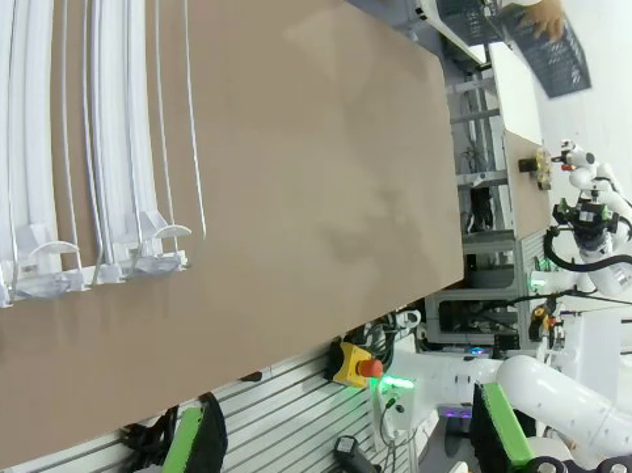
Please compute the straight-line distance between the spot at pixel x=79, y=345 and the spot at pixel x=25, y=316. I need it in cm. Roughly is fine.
~6cm
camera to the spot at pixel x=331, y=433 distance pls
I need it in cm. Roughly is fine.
~93cm
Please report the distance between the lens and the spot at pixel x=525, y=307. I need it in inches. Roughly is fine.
~104in
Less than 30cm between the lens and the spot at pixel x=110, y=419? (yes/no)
No
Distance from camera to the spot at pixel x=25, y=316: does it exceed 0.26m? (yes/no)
Yes
